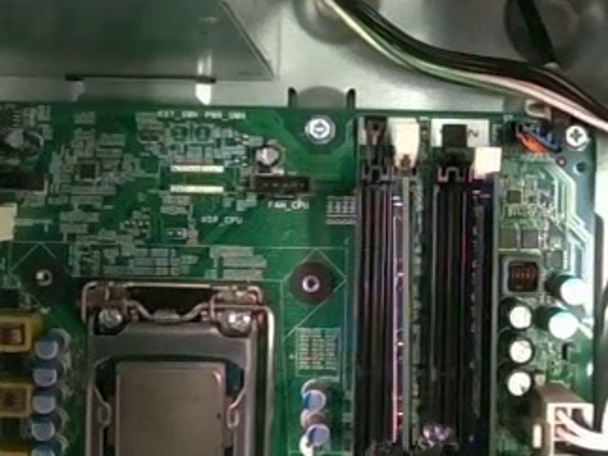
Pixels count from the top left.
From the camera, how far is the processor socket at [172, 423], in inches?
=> 8.3in
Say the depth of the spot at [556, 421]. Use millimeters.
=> 187mm
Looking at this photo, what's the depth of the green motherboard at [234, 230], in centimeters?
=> 21.3cm
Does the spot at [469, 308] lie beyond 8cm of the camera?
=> Yes
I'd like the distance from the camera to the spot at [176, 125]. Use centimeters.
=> 21.3cm
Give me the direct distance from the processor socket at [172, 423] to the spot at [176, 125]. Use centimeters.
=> 8.2cm
